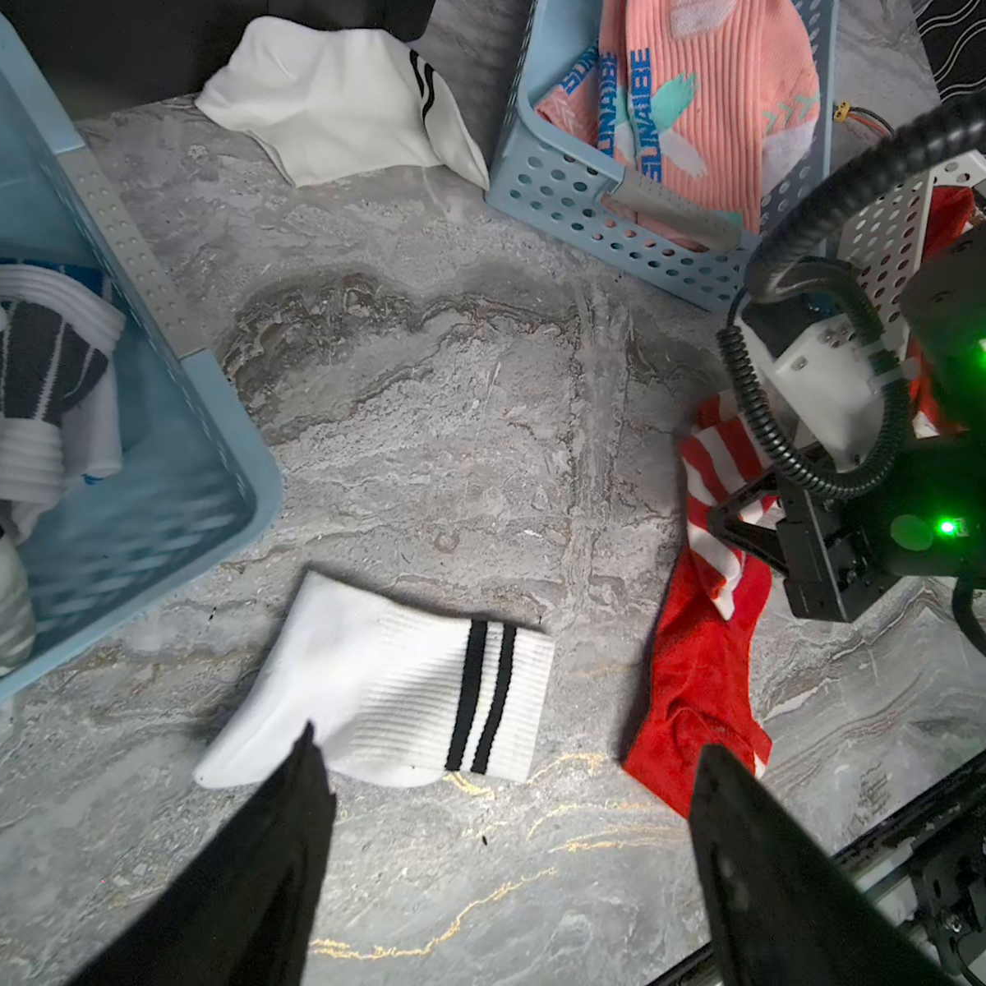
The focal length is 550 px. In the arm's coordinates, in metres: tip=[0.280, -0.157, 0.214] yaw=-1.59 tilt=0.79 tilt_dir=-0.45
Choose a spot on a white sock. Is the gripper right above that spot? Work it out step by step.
White sock: pixel (391, 675)
Spot straight below the gripper: (362, 670)
Gap right in the image ≈ 0.014 m
Gap up in the image ≈ -0.004 m
Image right, in the arm's axes = (cos(yaw), sin(yaw)) = (cos(-1.59), sin(-1.59)) = (-0.019, -1.000)
Image up, in the arm's axes = (-sin(yaw), cos(yaw)) = (1.000, -0.019)
Move = gap right × image right + gap up × image up = 0.014 × (-0.019, -1.000) + (-0.004) × (1.000, -0.019) = (-0.004, -0.014) m
Target = tip + move = (0.280, -0.157) + (-0.004, -0.014) = (0.276, -0.171) m
Length of the move = √((-0.004)² + (-0.014)²) = 0.015 m
Lined up (within 0.02 m)? 0.015 < 0.02, so yes
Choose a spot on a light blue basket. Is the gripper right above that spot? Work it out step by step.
Light blue basket: pixel (139, 532)
Spot straight below the gripper: (362, 670)
Gap right in the image ≈ -0.101 m
Gap up in the image ≈ 0.058 m
Image right, in the arm's axes = (cos(yaw), sin(yaw)) = (cos(-1.59), sin(-1.59)) = (-0.019, -1.000)
Image up, in the arm's axes = (-sin(yaw), cos(yaw)) = (1.000, -0.019)
Move = gap right × image right + gap up × image up = -0.101 × (-0.019, -1.000) + 0.058 × (1.000, -0.019) = (0.060, 0.100) m
Target = tip + move = (0.280, -0.157) + (0.060, 0.100) = (0.340, -0.057) m
Length of the move = √(0.060² + 0.100²) = 0.117 m
Lined up (within 0.02 m)? 0.117 ≥ 0.02, so no
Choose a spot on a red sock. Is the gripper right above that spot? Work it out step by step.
Red sock: pixel (720, 583)
Spot straight below the gripper: (362, 670)
Gap right in the image ≈ 0.211 m
Gap up in the image ≈ 0.041 m
Image right, in the arm's axes = (cos(yaw), sin(yaw)) = (cos(-1.59), sin(-1.59)) = (-0.019, -1.000)
Image up, in the arm's axes = (-sin(yaw), cos(yaw)) = (1.000, -0.019)
Move = gap right × image right + gap up × image up = 0.211 × (-0.019, -1.000) + 0.041 × (1.000, -0.019) = (0.037, -0.212) m
Target = tip + move = (0.280, -0.157) + (0.037, -0.212) = (0.317, -0.369) m
Length of the move = √(0.037² + (-0.212)²) = 0.215 m
Lined up (within 0.02 m)? 0.215 ≥ 0.02, so no
